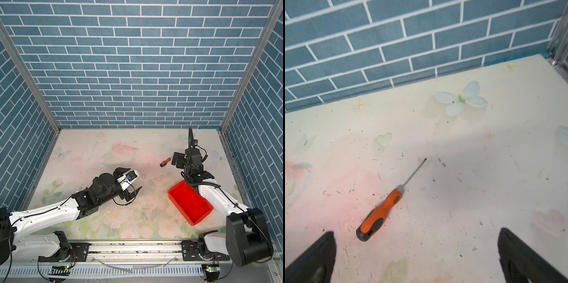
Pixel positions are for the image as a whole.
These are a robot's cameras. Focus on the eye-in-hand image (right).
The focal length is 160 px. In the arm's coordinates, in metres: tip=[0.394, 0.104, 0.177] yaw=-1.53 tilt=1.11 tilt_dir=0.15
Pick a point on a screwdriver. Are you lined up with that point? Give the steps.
Screwdriver: at (379, 213)
Where the gripper would land if lowered straight down: (437, 253)
Error right in the picture ≈ -0.083 m
Error up in the picture ≈ 0.049 m
Picture right, in the arm's axes = (cos(yaw), sin(yaw)) = (cos(-1.53), sin(-1.53)) = (0.041, -0.999)
Picture up, in the arm's axes = (-sin(yaw), cos(yaw)) = (0.999, 0.041)
Move = error right · picture right + error up · picture up = -0.083 · (0.041, -0.999) + 0.049 · (0.999, 0.041) = (0.046, 0.085) m
Target = tip + move = (0.394, 0.104) + (0.046, 0.085) = (0.440, 0.189) m
Length of the move = √(0.046² + 0.085²) = 0.097 m
Lined up (within 0.02 m)? 0.097 ≥ 0.02, so no
